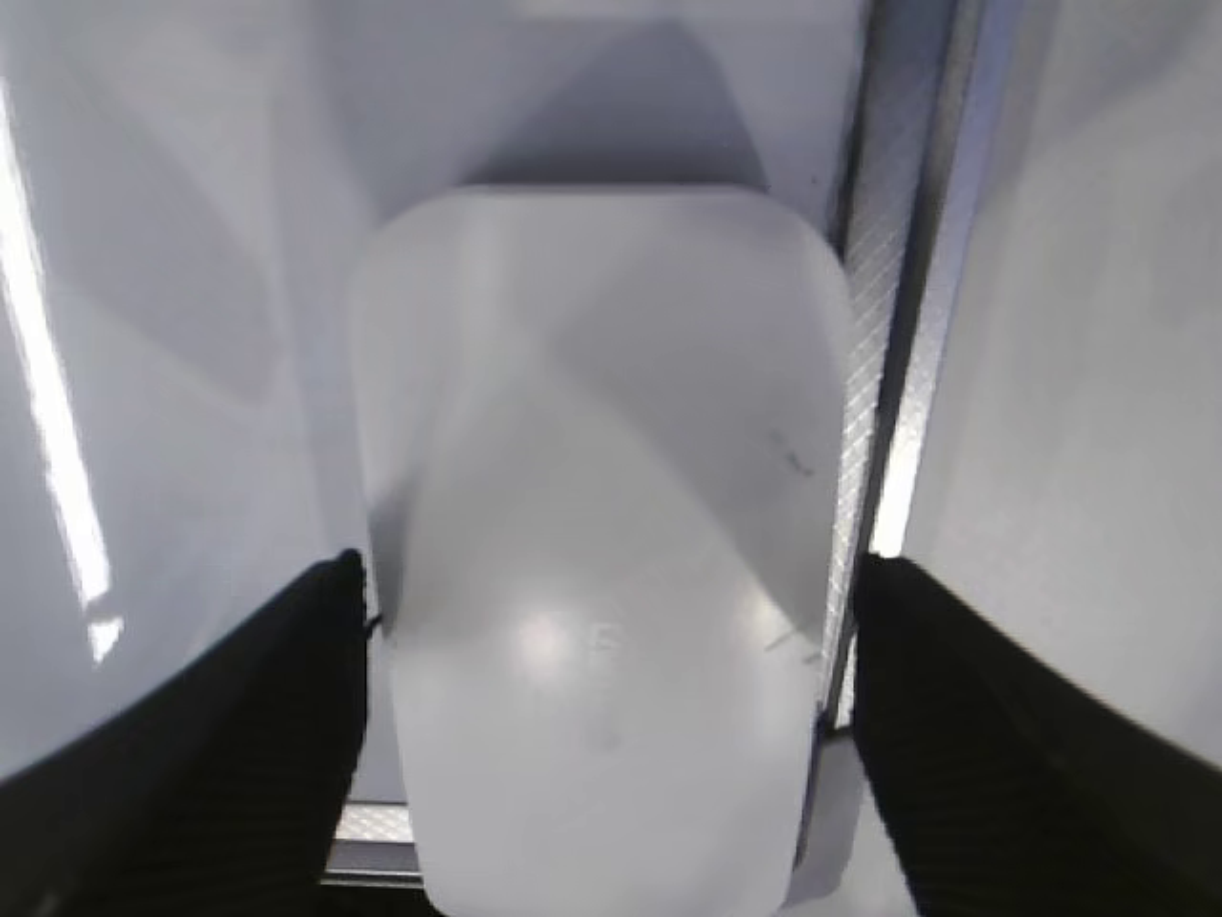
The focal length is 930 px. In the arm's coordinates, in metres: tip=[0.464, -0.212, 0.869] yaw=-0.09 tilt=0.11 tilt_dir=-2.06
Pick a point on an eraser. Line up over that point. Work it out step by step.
Eraser: at (600, 535)
Going straight down, the gripper lands at: (607, 588)
Gap right in the picture ~ -0.001 m
Gap up in the picture ~ 0.008 m
Picture right, in the arm's axes = (cos(yaw), sin(yaw)) = (cos(-0.09), sin(-0.09)) = (0.996, -0.090)
Picture up, in the arm's axes = (-sin(yaw), cos(yaw)) = (0.090, 0.996)
Move = gap right * picture right + gap up * picture up = -0.001 * (0.996, -0.090) + 0.008 * (0.090, 0.996) = (0.000, 0.008) m
New position = tip + move = (0.464, -0.212) + (0.000, 0.008) = (0.464, -0.204) m
Distance to move = sqrt(0.000**2 + 0.008**2) = 0.008 m
Lined up to begin with (within 0.02 m)? 0.008 < 0.02, so yes
